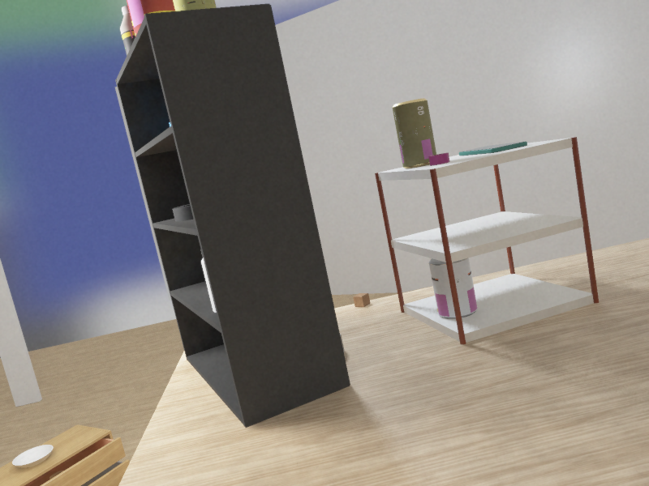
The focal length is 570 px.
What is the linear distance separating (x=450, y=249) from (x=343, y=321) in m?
0.347

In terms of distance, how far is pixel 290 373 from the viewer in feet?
2.752

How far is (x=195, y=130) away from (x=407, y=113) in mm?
432

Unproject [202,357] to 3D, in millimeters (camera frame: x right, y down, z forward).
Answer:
(-248, 233, 1147)

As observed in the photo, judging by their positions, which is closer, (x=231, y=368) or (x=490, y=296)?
(x=231, y=368)

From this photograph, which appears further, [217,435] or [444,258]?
[444,258]

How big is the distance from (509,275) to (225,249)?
72.1 cm

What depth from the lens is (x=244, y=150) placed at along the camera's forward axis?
79.1 centimetres

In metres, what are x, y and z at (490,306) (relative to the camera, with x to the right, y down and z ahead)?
(0.314, 0.121, 1.072)

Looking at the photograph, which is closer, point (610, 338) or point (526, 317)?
point (610, 338)

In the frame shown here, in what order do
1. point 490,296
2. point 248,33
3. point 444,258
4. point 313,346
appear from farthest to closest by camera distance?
point 490,296, point 444,258, point 313,346, point 248,33

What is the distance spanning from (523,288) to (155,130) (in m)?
0.802

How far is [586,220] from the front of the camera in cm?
99.6

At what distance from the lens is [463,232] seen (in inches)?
42.91

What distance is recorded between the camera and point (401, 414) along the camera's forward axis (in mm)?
758

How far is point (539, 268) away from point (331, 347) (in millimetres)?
676

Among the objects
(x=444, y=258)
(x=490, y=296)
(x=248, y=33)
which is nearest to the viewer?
(x=248, y=33)

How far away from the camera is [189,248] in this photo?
1166 mm

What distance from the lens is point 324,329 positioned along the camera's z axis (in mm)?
859

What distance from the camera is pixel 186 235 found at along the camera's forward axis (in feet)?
3.811

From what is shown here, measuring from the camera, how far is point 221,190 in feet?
2.560

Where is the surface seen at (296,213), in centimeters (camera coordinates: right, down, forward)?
(-4.1, -4.3, 82.9)

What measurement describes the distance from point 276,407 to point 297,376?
55 mm
